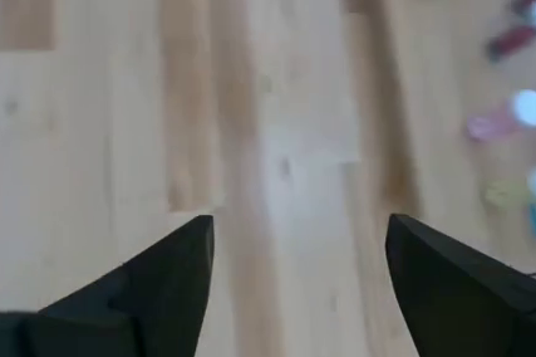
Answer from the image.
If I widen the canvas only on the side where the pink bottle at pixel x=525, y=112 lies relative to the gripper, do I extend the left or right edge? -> Right.
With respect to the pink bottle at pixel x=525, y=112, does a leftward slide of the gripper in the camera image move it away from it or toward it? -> Away from it.
